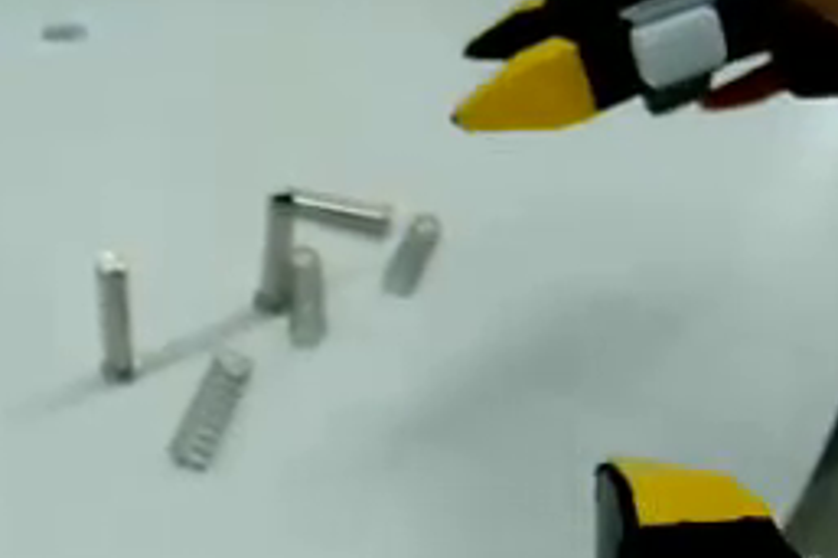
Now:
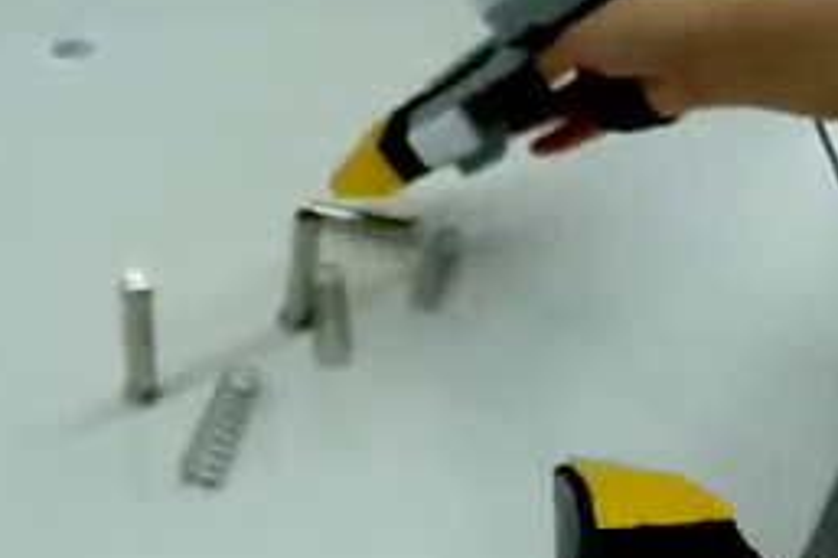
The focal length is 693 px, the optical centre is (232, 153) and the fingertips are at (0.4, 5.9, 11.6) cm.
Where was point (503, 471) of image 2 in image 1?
[478, 455]
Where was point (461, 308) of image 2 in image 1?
[438, 292]
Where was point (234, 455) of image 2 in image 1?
[221, 439]
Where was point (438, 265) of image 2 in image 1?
[415, 250]
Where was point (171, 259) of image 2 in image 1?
[150, 242]
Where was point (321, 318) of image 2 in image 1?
[296, 300]
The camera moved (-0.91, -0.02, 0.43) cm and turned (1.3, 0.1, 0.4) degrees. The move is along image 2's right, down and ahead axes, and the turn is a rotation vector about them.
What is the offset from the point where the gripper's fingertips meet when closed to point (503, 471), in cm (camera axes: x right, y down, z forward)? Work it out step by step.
Match in image 1: (478, 455)
Lens distortion: too large to triangulate
Estimated depth: about 23.0 cm
Right of the camera: about 10.4 cm
Down from the camera: about 12.1 cm
From the fingertips = (right, down, depth) - fingertips = (10.4, 12.1, 23.0) - (0.4, 5.9, 11.6) = (10.0, 6.2, 11.4) cm
Is that point where the fingertips would close? no
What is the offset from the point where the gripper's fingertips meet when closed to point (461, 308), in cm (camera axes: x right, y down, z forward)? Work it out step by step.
Match in image 1: (438, 292)
Lens distortion: too large to triangulate
Estimated depth: about 31.3 cm
Right of the camera: about 11.0 cm
Down from the camera: about 7.4 cm
From the fingertips = (right, down, depth) - fingertips = (11.0, 7.4, 31.3) - (0.4, 5.9, 11.6) = (10.6, 1.5, 19.7) cm
Is that point where the fingertips would close? no
